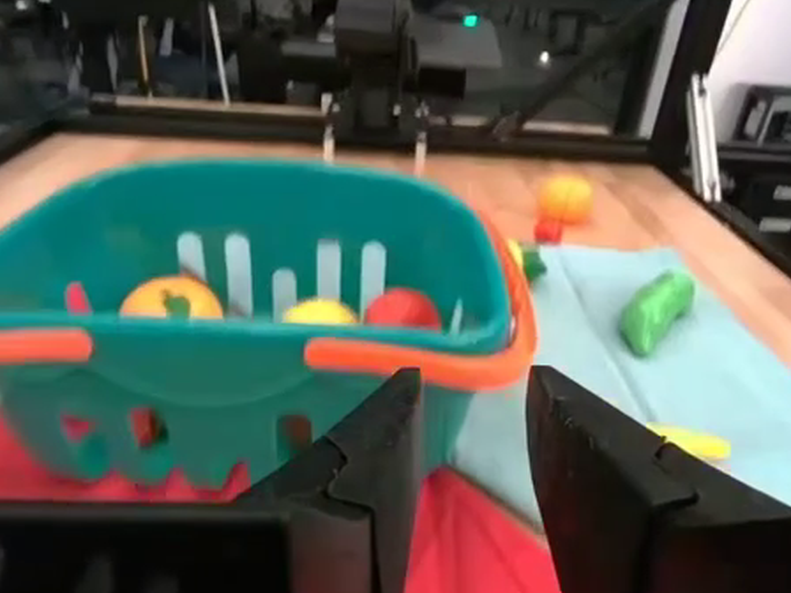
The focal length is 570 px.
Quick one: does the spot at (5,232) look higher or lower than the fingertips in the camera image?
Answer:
higher
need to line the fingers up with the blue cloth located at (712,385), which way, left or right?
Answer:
right
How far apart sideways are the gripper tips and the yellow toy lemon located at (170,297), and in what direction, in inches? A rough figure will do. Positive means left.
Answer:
+6
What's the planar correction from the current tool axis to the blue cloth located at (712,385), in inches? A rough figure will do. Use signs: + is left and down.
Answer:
(-6, +5)
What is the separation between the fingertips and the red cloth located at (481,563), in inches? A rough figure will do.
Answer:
6
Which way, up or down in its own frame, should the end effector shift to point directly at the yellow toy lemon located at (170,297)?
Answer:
down
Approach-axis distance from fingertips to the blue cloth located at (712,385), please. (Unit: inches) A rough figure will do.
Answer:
8
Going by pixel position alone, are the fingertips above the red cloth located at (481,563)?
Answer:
yes
